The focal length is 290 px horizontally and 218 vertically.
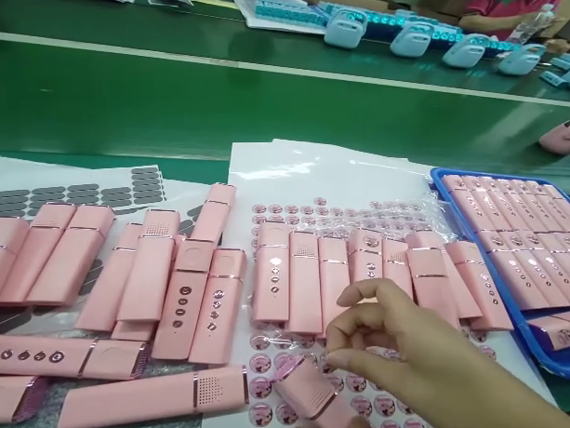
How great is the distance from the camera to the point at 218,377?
220mm

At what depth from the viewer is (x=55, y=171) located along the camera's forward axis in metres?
0.33

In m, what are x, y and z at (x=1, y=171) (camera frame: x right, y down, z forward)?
(-0.325, -0.066, 0.316)

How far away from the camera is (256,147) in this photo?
425mm

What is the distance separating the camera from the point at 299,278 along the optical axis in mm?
278

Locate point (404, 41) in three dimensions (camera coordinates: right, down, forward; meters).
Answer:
(0.366, -0.704, 0.835)

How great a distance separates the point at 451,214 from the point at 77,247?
0.44 m

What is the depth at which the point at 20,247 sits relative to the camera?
0.25 m

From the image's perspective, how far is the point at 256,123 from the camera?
136.8 cm

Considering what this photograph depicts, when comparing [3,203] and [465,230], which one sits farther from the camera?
[465,230]

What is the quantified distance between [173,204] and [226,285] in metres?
0.15

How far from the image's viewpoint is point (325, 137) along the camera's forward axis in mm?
1768

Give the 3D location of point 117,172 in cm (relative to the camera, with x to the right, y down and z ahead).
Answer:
(-20.9, -6.9, 34.8)

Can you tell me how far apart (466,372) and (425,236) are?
8.33 inches

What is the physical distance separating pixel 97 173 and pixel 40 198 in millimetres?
67

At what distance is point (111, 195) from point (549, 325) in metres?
0.50

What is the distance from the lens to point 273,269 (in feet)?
0.89

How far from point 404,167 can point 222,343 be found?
1.305 ft

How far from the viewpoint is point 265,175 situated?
1.271 ft
